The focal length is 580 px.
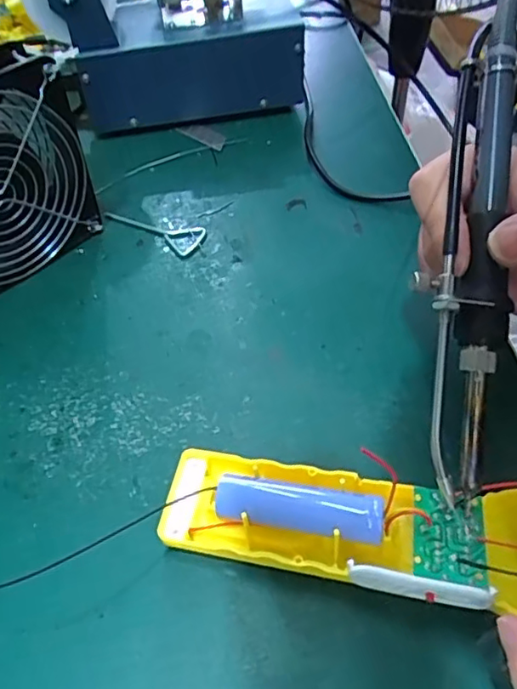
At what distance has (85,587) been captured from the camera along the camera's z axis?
241mm

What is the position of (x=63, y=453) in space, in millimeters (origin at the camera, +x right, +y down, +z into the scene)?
(-97, 54, 282)

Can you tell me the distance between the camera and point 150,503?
0.870ft

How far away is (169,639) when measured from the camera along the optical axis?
0.230 m

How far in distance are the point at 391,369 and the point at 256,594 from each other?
5.23 inches

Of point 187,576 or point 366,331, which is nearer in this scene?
point 187,576

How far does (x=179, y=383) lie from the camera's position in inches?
12.15

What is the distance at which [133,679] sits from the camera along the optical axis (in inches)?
8.69

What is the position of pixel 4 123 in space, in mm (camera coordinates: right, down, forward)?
(-138, -120, 302)

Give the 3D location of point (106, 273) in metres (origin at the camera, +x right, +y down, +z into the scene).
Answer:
(-0.098, -0.046, 0.366)

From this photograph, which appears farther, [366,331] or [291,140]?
[291,140]

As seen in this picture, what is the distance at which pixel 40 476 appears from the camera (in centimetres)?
27.5

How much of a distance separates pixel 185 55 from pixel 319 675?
1.380ft

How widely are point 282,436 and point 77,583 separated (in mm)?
113

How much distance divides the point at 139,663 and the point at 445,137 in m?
1.104

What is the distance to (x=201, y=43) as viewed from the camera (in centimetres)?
43.3

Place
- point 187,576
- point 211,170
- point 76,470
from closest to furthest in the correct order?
1. point 187,576
2. point 76,470
3. point 211,170

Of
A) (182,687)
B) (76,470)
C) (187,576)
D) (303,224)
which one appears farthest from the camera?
(303,224)

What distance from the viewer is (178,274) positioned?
1.188ft

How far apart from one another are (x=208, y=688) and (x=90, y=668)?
46 millimetres

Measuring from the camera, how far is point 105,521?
26.0cm

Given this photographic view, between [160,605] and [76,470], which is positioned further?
[76,470]
